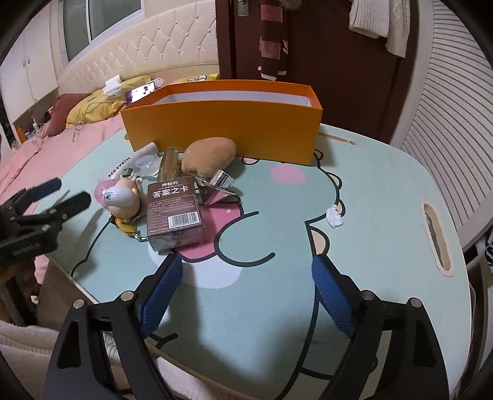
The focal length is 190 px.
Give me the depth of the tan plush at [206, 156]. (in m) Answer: 0.162 m.
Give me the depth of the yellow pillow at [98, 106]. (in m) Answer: 0.569 m.
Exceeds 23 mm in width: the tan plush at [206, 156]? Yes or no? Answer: Yes.
